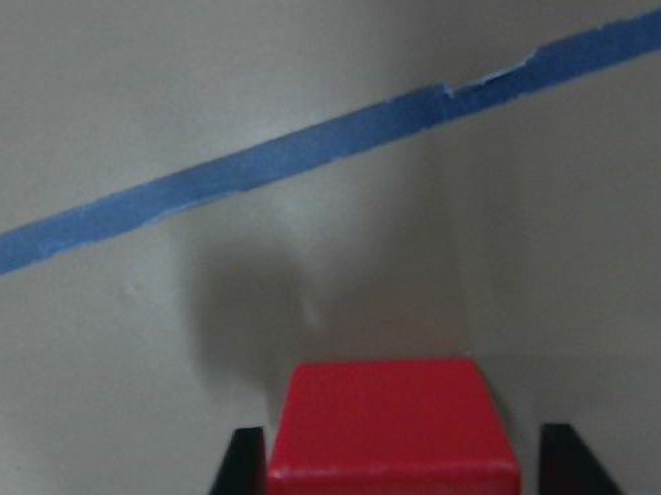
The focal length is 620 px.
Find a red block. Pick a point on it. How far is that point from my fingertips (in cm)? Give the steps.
Where the fingertips would meet: at (400, 453), depth ≈ 16.0 cm
Red block: at (394, 456), depth ≈ 12.1 cm
Forward = object depth - fingertip depth = 12.1 - 16.0 = -3.9 cm
Right of the fingertips ≈ -0.4 cm
Down from the fingertips ≈ -1.3 cm
Distance = √(forward² + right² + down²) = √((-3.9)² + (-0.4)² + (-1.3)²) = 4.1 cm
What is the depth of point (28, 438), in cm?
17.3
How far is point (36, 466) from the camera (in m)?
0.175
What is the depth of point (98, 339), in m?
0.166
